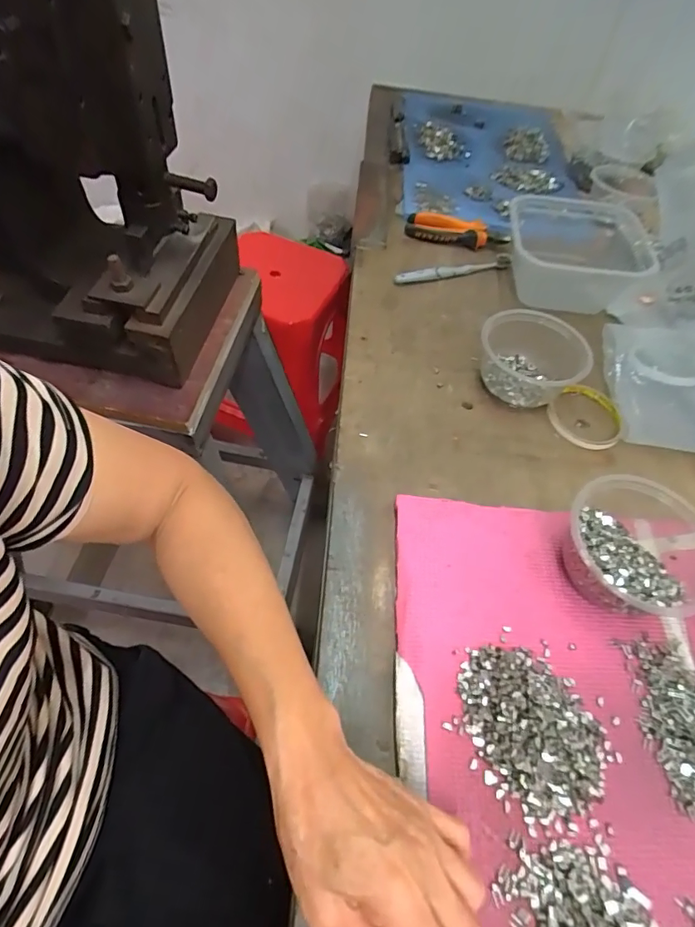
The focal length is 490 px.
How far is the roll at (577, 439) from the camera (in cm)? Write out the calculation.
Edges: (548, 417), (621, 418)
True size across the line of sight: about 8.1 cm
Apparent size = sqrt((621 - 548)^2 + (418 - 417)^2) = 73 px
Depth = focal length * true size / apparent size = 490 * 8.1 / 73 = 54.4 cm
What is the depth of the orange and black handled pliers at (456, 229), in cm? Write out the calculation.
Edges: (406, 222), (508, 242)
True size across the line of sight: about 15.4 cm
Apparent size = sqrt((508 - 406)^2 + (242 - 222)^2) = 104 px
Depth = focal length * true size / apparent size = 490 * 15.4 / 104 = 72.6 cm
